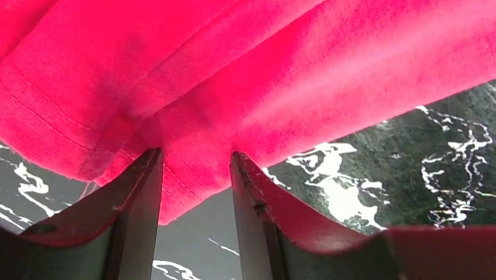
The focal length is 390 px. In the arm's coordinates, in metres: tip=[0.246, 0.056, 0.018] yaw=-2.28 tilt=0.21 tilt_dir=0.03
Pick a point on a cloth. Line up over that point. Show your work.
Cloth: at (203, 14)
Spot straight below the gripper: (196, 159)
Gap right in the image ≈ 0.003 m
Gap up in the image ≈ 0.062 m
Image right, in the arm's axes = (cos(yaw), sin(yaw)) = (cos(-2.28), sin(-2.28)) = (-0.651, -0.759)
Image up, in the arm's axes = (-sin(yaw), cos(yaw)) = (0.759, -0.651)
Move = gap right × image right + gap up × image up = 0.003 × (-0.651, -0.759) + 0.062 × (0.759, -0.651) = (0.045, -0.043) m
New position = tip + move = (0.246, 0.056) + (0.045, -0.043) = (0.291, 0.013) m
Distance to move = √(0.045² + (-0.043)²) = 0.062 m
Lined up before the move (within 0.02 m)? 0.062 ≥ 0.02, so no
